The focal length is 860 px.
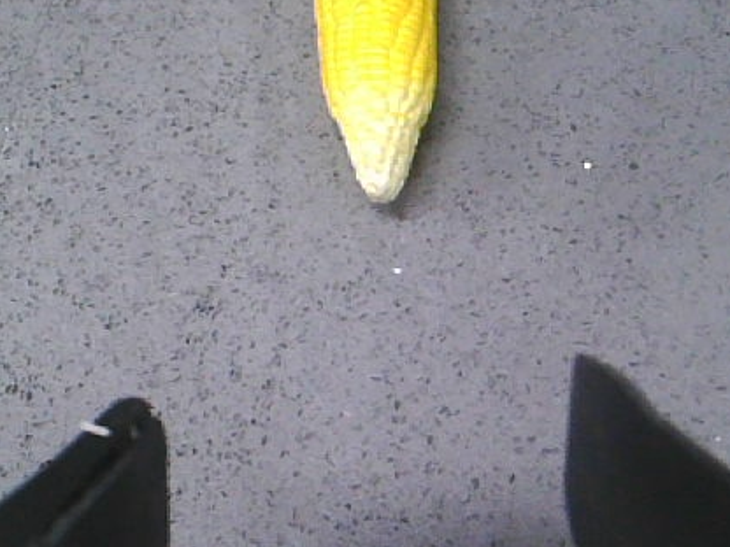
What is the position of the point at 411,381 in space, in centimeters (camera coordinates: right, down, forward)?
(1.5, 3.5, 28.4)

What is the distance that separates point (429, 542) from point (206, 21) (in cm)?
22.3

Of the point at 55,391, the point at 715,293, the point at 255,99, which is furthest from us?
the point at 255,99

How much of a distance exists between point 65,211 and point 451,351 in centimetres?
14.5

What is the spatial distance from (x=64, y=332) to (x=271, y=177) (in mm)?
91

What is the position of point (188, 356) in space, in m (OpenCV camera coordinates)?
(-0.058, 0.027, 0.284)

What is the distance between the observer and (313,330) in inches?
11.44

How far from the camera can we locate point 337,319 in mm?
293

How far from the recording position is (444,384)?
0.932 feet

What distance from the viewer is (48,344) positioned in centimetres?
28.3

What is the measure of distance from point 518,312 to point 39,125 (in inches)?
7.53

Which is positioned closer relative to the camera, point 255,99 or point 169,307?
point 169,307

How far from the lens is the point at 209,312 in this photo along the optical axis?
0.292m

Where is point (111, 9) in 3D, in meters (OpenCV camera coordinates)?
(-0.106, -0.110, 0.355)

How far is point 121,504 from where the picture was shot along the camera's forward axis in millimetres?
98

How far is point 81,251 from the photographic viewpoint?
300 mm

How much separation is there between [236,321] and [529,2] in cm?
19.4

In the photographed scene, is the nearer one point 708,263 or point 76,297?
point 76,297

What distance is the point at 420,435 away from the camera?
0.905 feet

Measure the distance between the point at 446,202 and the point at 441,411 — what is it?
0.263 feet

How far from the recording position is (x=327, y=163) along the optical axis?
0.324 m

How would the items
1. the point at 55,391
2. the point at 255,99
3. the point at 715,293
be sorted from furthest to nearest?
the point at 255,99 → the point at 715,293 → the point at 55,391
